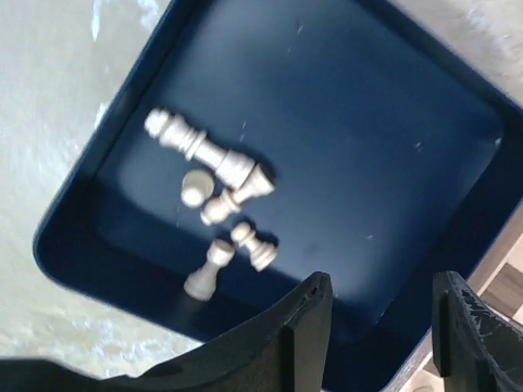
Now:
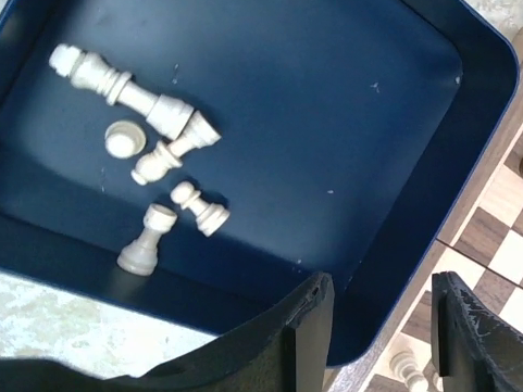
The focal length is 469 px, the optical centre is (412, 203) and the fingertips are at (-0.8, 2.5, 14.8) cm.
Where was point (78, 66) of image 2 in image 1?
[165, 129]
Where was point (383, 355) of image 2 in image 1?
[404, 387]
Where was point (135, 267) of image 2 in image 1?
[197, 293]
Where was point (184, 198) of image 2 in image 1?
[242, 236]
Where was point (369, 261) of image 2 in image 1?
[399, 301]
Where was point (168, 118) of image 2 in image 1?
[232, 172]
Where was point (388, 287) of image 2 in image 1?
[415, 323]
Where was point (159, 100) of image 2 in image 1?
[226, 157]
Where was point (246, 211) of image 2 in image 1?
[293, 250]
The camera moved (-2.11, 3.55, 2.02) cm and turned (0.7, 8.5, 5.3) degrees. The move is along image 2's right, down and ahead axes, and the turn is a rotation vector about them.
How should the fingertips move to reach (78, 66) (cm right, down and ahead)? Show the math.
In image 1: (165, 129)
Lens distortion: small
Corrected for the turn = (165, 129) rotated by (-0.7, -8.5, -5.3) degrees = (62, 157)
Disparity in y = 157 - 66 = 91 px
Pixels from centre = 157 - 203 = -46 px
Depth = (focal length * move down - pixels from centre * move ahead) / disparity = (469 * 3.55 - (-46) * 2.02) / 91 = (1664.95 - (-92.92)) / 91 = 1757.87 / 91 = 19.3 cm
Right of the camera ~ -14.0 cm
Down from the camera ~ -5.7 cm
From the fingertips = (right, down, depth) - fingertips = (-14.0, -5.7, 19.3) - (-0.8, 2.5, 14.8) = (-13.2, -8.2, 4.5) cm
Is that point where the fingertips would close? no
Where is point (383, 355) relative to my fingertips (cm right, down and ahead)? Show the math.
In image 1: (404, 387)
Lens distortion: small
Corrected for the turn = (404, 387) rotated by (-0.7, -8.5, -5.3) degrees = (351, 399)
Disparity in y = 399 - 355 = 44 px
Pixels from centre = 399 - 203 = 196 px
Depth = (focal length * move down - pixels from centre * move ahead) / disparity = (469 * 3.55 - 196 * 2.02) / 44 = (1664.95 - 395.92) / 44 = 1269.03 / 44 = 28.8 cm
Right of the camera = (x - centre x) * depth / focal length = (383 - 412) * 28.8 / 469 = -1.8 cm
Down from the camera = (y - centre y) * depth / focal length = (355 - 203) * 28.8 / 469 = 9.3 cm
From the fingertips = (right, down, depth) - fingertips = (-1.8, 9.3, 28.8) - (-0.8, 2.5, 14.8) = (-1.0, 6.8, 14.0) cm
Is that point where the fingertips would close? no
